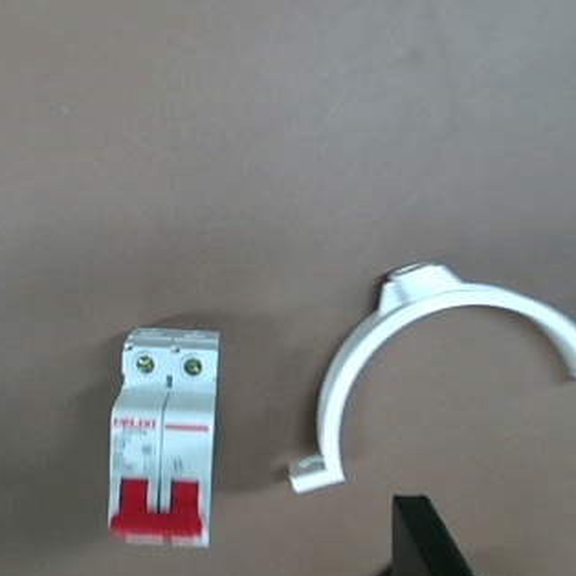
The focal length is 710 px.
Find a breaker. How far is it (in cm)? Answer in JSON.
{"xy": [162, 413], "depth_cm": 25.1}
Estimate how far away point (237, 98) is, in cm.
29.4
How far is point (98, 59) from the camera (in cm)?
29.2
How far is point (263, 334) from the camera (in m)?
0.31
